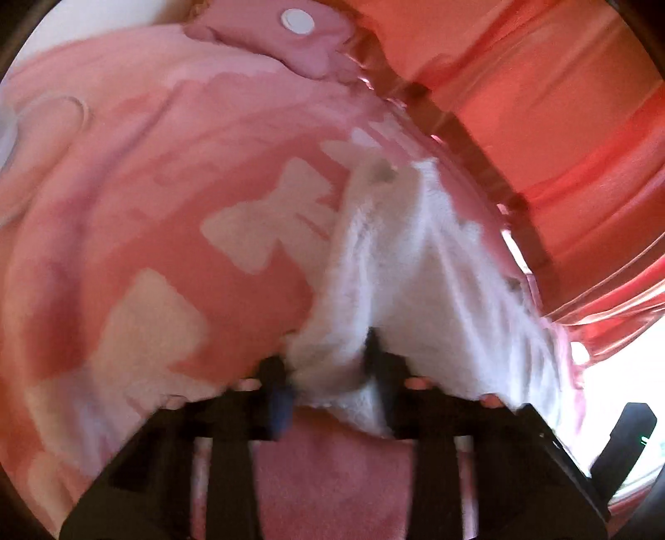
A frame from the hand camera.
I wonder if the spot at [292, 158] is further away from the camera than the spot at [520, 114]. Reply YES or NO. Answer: NO.
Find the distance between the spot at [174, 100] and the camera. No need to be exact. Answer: 12 centimeters.
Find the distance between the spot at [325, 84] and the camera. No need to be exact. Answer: 29 centimeters.
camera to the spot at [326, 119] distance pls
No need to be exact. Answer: 24 centimeters.
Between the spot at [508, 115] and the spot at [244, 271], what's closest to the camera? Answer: The spot at [244, 271].
